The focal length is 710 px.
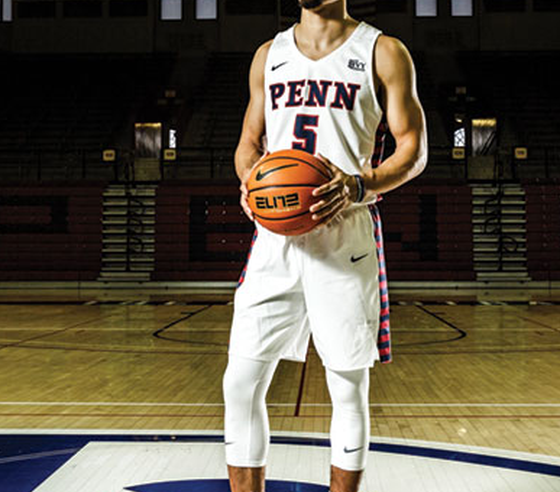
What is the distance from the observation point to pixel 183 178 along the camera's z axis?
13.0 meters

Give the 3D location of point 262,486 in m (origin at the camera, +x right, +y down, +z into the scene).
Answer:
(-0.04, 0.60, 1.83)

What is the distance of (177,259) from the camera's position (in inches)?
468

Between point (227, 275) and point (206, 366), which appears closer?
point (206, 366)

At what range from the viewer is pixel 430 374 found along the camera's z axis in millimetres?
4426

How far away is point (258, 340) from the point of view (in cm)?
179

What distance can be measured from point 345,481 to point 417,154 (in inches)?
33.2

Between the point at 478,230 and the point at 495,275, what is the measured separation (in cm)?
81

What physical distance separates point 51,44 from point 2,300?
31.2 feet

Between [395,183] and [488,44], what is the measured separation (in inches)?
638

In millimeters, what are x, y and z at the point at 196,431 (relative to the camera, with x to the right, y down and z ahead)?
(-358, 796, 3132)

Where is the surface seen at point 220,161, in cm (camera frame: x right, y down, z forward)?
(-104, -150, 1248)

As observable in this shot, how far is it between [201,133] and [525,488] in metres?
12.7

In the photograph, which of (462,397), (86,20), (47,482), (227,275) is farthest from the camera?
(86,20)

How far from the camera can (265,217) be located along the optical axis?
174cm

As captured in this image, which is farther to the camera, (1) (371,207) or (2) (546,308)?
(2) (546,308)

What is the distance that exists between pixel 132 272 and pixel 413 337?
6891mm

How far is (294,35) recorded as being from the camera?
194 cm

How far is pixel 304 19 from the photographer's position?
1.90m

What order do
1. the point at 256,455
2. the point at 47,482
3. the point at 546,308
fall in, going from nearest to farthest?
the point at 256,455, the point at 47,482, the point at 546,308

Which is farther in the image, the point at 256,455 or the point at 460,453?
the point at 460,453

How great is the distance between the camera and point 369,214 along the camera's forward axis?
1895mm

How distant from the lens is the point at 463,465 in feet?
8.52
